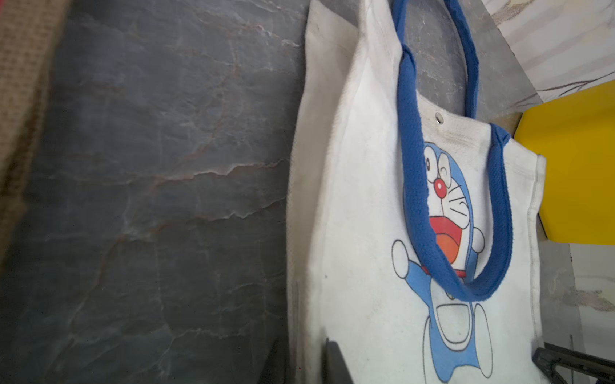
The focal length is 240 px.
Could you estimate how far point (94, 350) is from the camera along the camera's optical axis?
82 millimetres

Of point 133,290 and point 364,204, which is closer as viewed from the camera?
point 133,290

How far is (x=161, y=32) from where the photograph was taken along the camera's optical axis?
3.72 inches

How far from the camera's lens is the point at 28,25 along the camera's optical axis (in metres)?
0.071

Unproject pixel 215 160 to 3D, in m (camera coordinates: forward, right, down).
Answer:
(0.105, -0.040, -0.013)

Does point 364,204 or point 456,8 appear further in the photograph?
point 456,8

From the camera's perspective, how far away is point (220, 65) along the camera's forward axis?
10.7 cm

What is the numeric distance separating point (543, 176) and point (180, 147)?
0.404m

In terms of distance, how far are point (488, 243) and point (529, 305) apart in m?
0.103

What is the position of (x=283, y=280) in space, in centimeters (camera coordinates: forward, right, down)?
(12.2, -1.2, 4.1)

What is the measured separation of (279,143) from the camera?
0.123 m

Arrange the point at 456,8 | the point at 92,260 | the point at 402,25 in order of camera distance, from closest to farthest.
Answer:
1. the point at 92,260
2. the point at 402,25
3. the point at 456,8

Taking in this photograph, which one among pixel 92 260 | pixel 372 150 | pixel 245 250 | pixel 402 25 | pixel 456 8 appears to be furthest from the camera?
pixel 456 8

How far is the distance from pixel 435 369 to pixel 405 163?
118 millimetres

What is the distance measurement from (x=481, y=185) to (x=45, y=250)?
10.93 inches

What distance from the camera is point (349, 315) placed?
11.4 centimetres

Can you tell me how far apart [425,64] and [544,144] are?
234mm

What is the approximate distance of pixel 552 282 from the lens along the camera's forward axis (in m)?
0.355

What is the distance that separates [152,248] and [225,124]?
0.181ft

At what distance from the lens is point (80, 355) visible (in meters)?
0.080

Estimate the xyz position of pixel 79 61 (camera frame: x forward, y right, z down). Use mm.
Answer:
(80, -77, -41)

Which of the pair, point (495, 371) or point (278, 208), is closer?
point (278, 208)

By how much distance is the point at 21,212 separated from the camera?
7.2 cm
